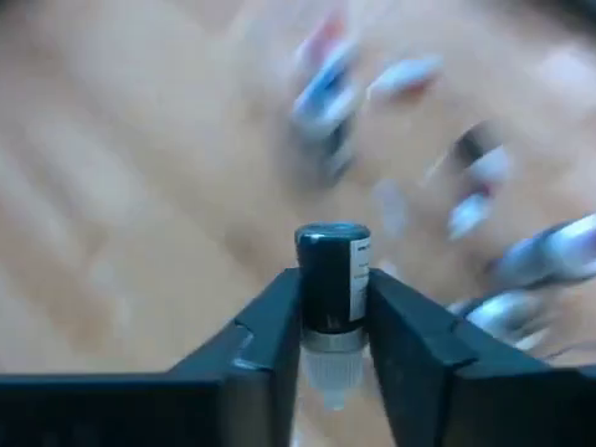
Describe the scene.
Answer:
Two dark gripper fingers hold a small dark bottle-like object with a pale label and a translucent, tapered lower end. Behind it is a blurry, light brown, wood-like surface. Several out-of-focus items in white, blue, red, black and silver are scattered over the upper and right parts of the view.
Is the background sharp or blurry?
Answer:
Blurry.
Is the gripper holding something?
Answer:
Yes, it is.
does the camera sit more than 5 centimeters from the cap at pixel (333, 371)
Write 1 for yes and 0 for no.
Answer:
1
Which is closest to the camera between the surface at (257, 39) and the surface at (176, 241)?
Answer:
the surface at (176, 241)
